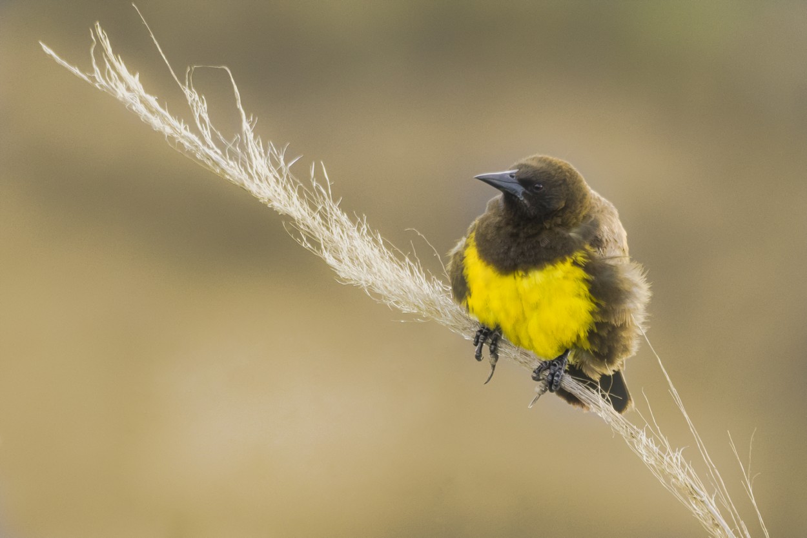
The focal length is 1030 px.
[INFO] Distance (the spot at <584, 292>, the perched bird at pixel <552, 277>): 1.9 cm
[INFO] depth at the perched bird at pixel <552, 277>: 51.7 cm
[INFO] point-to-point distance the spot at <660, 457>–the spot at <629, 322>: 12.3 cm
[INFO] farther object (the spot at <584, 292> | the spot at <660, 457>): the spot at <584, 292>
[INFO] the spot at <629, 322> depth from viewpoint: 53.2 cm
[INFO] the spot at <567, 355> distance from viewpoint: 53.8 cm
